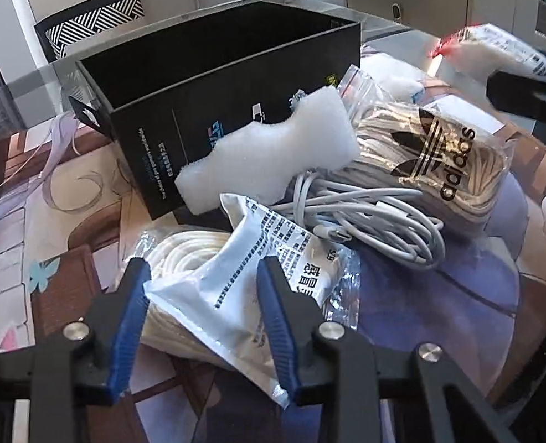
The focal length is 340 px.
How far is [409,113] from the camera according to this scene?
17.0 centimetres

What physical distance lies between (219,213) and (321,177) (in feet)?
0.201

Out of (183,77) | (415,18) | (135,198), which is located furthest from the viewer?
(415,18)

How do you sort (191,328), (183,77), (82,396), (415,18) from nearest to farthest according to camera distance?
(82,396), (191,328), (183,77), (415,18)

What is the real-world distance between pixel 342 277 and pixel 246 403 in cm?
6.9

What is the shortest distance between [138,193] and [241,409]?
128 millimetres

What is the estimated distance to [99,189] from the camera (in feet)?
0.700

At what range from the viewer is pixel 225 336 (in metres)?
0.112

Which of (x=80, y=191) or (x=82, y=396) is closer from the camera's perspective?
(x=82, y=396)

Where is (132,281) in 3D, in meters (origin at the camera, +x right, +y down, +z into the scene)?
(-0.042, 0.019, 0.097)

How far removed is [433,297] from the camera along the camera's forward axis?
0.149 m

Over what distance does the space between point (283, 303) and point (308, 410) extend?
0.059 m

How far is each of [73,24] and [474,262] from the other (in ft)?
5.548

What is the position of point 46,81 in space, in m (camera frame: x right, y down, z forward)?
(-0.340, -0.211, 0.400)

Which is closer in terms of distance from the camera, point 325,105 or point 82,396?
point 82,396

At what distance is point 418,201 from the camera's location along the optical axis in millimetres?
160

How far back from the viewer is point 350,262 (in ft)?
0.521

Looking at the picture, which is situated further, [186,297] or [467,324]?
[467,324]

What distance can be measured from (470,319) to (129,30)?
5.670ft

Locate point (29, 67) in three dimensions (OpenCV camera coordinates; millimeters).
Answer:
(-784, -496, 816)

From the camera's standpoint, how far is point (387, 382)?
0.073m

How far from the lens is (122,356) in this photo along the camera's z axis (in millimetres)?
73

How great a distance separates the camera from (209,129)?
0.566 feet
